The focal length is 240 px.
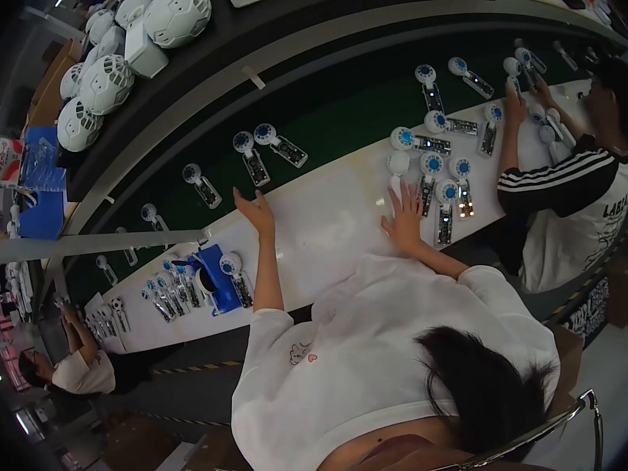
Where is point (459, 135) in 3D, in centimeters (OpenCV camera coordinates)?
(39.3, -27.0, 52.9)

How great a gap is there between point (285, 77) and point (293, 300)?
67.2 cm

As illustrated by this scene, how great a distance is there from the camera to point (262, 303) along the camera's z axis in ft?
1.56

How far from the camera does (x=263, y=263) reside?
0.53m

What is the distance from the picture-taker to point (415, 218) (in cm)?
53.8

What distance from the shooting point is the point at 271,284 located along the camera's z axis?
1.665 ft

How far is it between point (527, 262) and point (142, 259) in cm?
137.6

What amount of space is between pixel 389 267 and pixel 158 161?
0.84 meters

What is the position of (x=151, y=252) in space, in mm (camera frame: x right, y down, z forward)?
(-615, 67, 765)

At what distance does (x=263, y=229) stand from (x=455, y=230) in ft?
1.60

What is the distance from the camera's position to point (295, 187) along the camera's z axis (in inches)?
25.75

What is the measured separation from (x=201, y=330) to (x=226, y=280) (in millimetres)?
263

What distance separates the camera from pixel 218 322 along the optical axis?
713 mm

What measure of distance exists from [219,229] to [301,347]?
490mm

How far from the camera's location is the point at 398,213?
543 mm

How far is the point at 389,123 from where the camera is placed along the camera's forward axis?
58.4 centimetres

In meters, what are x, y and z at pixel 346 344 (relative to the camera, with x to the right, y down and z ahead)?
(0.036, 0.125, 0.256)

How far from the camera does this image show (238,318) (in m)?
0.71
